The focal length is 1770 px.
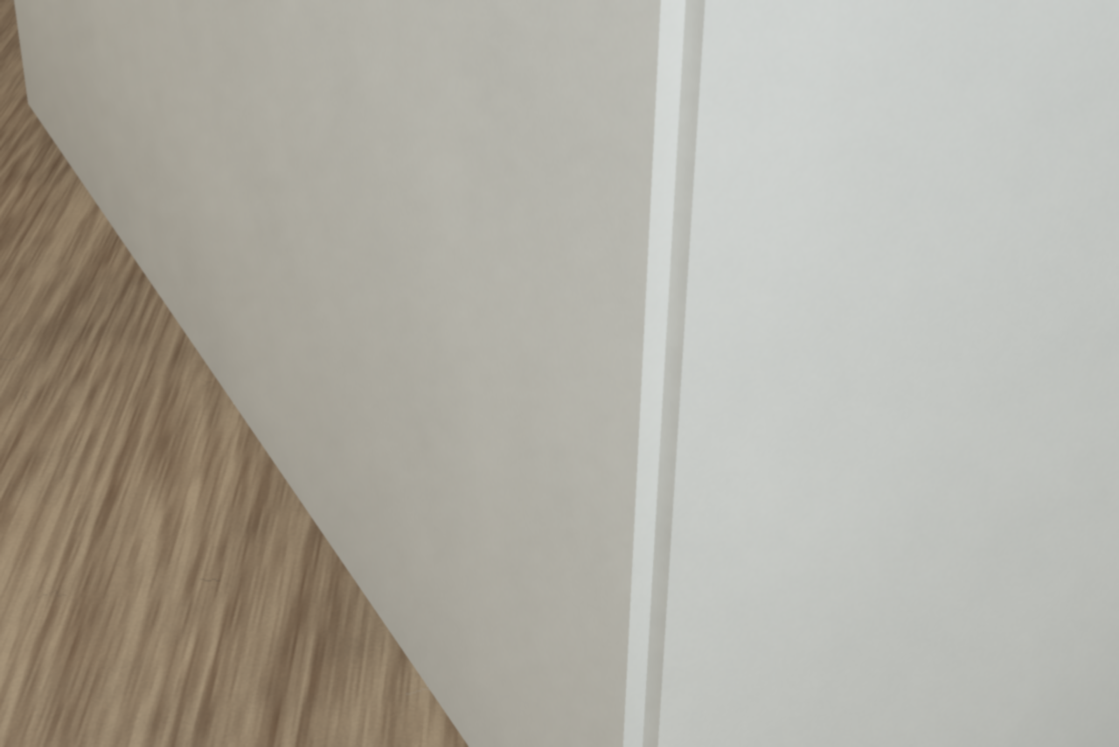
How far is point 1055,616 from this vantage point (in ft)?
0.997

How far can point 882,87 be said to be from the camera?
23.2cm

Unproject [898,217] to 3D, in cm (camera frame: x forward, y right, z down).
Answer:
(24.4, 4.7, -2.1)

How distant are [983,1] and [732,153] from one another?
0.133ft

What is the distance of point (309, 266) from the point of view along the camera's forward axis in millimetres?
366

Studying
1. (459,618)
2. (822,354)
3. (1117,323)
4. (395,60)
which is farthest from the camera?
(459,618)

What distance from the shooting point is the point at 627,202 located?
0.768 ft

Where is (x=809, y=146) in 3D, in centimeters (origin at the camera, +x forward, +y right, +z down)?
(23.1, 3.3, -2.9)

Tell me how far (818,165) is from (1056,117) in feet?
0.132

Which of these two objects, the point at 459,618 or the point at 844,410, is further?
the point at 459,618

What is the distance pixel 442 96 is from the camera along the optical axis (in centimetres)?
28.3

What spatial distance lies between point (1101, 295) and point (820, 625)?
6.7 centimetres

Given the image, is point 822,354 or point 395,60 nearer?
point 822,354

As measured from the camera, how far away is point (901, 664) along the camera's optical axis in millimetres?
290

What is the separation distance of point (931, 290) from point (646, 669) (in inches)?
2.79

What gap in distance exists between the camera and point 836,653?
281 millimetres

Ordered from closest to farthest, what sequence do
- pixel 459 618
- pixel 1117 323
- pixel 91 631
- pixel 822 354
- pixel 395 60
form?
pixel 822 354 → pixel 1117 323 → pixel 395 60 → pixel 459 618 → pixel 91 631

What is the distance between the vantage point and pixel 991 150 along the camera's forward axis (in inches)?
9.69

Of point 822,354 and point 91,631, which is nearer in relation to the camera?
point 822,354

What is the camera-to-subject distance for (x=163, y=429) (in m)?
0.438

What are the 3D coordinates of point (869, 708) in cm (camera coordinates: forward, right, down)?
(29.1, 5.1, 5.5)

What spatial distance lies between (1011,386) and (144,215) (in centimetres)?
29.4

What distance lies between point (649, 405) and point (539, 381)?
33mm
